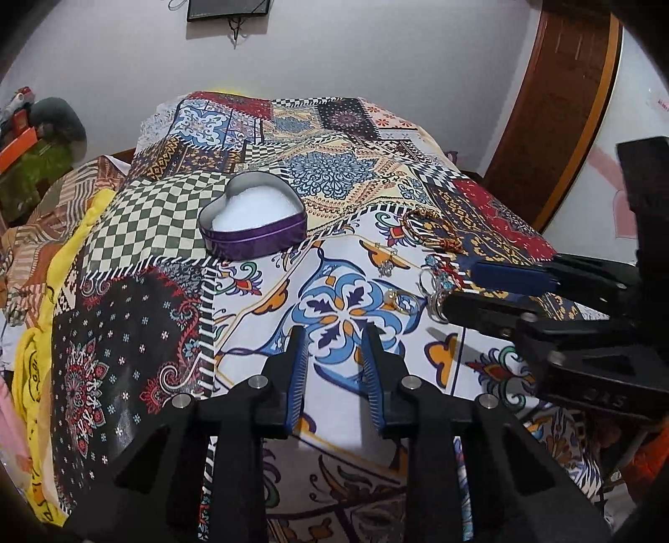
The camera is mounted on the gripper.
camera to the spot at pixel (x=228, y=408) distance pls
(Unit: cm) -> 6.5 cm
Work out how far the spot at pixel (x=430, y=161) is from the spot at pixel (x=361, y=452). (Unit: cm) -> 62.9 cm
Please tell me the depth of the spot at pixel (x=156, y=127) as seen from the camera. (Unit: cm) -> 39.6 cm
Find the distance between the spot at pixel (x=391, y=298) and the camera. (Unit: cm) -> 16.5 cm
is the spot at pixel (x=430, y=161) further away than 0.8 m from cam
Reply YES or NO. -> NO
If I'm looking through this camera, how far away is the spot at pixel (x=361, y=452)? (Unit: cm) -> 8.9 cm
